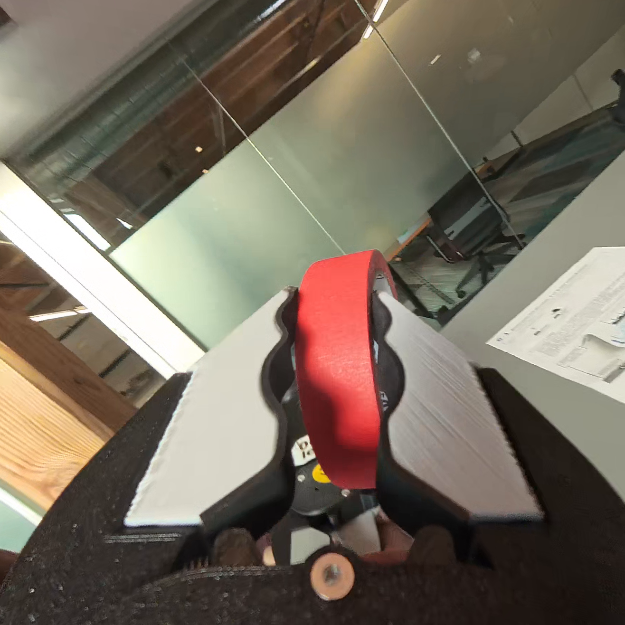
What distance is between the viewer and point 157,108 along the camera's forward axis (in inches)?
77.63

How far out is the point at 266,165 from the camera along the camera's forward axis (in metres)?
2.063

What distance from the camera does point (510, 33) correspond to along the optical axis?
2244 mm

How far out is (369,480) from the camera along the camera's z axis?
126mm

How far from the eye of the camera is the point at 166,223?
199.5 cm

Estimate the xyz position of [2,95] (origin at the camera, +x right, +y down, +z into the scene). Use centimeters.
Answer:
(-132.1, -92.8, 178.3)

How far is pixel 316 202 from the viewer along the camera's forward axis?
6.971 ft

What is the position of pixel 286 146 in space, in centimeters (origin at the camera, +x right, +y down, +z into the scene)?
(-12.8, -87.1, 207.4)

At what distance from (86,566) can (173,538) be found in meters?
0.012

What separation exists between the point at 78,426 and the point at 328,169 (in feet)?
5.931

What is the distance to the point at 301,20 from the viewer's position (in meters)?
2.089

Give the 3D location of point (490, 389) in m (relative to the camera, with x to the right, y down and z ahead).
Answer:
(0.042, 0.018, 0.086)

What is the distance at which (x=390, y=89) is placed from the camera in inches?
84.62

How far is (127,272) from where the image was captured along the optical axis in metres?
1.977

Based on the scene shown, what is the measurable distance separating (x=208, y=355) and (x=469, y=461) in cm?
6.7
